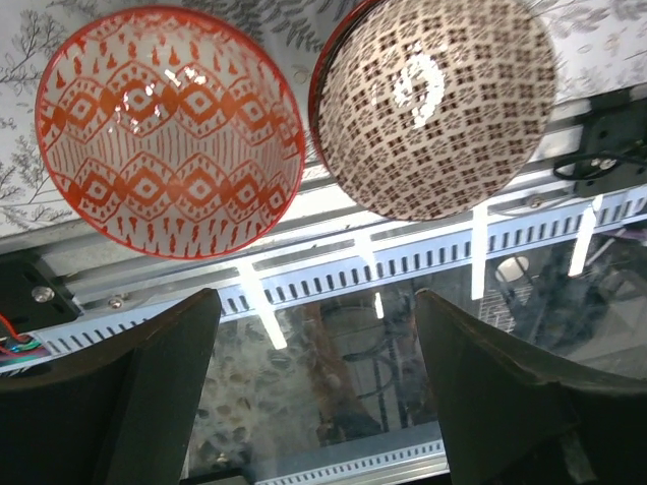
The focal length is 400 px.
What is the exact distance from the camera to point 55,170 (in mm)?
180

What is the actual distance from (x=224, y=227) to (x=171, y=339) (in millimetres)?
124

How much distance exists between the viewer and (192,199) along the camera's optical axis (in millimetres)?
235

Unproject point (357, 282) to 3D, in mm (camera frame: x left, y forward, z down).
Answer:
(-30, 350, 35)

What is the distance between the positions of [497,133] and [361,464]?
532mm

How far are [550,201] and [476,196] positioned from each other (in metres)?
0.15

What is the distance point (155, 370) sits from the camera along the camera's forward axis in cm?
9.6

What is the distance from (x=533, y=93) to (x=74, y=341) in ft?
1.29

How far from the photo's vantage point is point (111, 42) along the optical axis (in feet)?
0.55

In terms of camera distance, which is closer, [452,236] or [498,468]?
[498,468]

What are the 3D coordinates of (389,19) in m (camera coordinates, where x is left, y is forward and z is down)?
(-0.028, 0.168, -0.095)

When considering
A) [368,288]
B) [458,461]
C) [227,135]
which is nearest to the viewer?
[458,461]

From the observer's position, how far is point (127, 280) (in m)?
0.32

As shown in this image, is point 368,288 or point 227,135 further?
point 368,288

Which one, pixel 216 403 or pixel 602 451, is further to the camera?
pixel 216 403

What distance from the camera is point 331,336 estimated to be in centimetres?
38.9

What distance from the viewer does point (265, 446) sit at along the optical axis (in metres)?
0.50

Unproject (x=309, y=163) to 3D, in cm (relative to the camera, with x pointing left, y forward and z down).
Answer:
(1.0, 27.7, -5.5)

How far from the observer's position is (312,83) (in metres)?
0.19

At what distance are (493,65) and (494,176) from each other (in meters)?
0.06

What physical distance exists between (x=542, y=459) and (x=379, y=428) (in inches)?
19.33

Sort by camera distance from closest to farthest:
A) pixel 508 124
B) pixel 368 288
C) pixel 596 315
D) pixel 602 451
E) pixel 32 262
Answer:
pixel 602 451 < pixel 508 124 < pixel 32 262 < pixel 368 288 < pixel 596 315

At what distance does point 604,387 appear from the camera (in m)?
0.06
